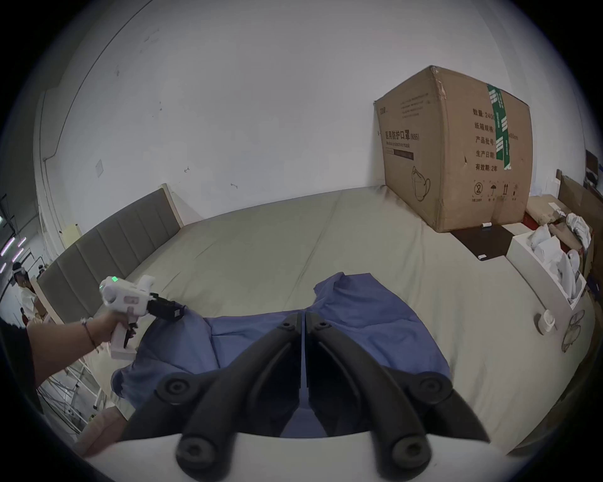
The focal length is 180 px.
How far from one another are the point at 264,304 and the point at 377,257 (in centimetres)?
29.6

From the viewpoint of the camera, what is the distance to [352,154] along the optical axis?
2.986 feet

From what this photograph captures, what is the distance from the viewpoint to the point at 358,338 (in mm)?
246

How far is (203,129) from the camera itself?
88.1 centimetres

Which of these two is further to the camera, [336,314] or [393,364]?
[336,314]

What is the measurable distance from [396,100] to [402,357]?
0.823 m

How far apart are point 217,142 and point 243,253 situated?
0.810 m

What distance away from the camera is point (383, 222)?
0.571 metres

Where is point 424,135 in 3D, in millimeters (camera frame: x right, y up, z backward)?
(386, 333, -405)

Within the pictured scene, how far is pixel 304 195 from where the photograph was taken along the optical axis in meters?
1.070

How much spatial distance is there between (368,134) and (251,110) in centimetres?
68.0

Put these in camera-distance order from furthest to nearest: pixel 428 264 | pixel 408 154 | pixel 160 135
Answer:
1. pixel 160 135
2. pixel 408 154
3. pixel 428 264

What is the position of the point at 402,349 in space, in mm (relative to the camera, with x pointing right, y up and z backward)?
(149, -161, -206)

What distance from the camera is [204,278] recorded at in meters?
0.513

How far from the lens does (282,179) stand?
40.46 inches

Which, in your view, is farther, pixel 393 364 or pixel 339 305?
pixel 339 305

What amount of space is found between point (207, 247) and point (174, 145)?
0.885 metres

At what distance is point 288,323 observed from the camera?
3.73 inches

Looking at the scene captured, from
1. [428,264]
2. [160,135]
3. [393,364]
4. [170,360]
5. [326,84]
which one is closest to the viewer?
[393,364]

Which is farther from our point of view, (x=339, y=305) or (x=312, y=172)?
(x=312, y=172)

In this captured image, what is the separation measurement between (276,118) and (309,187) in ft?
1.511

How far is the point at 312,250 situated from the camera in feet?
1.696

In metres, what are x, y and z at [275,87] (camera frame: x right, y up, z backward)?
(-0.144, 0.856, -0.743)
